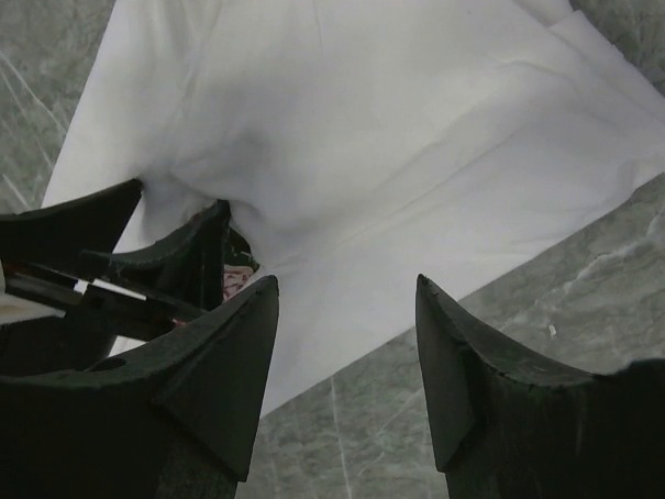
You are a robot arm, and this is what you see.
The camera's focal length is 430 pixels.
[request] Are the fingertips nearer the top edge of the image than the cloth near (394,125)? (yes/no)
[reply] No
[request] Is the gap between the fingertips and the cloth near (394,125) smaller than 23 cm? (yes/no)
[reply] Yes
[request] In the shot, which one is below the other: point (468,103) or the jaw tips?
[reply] The jaw tips
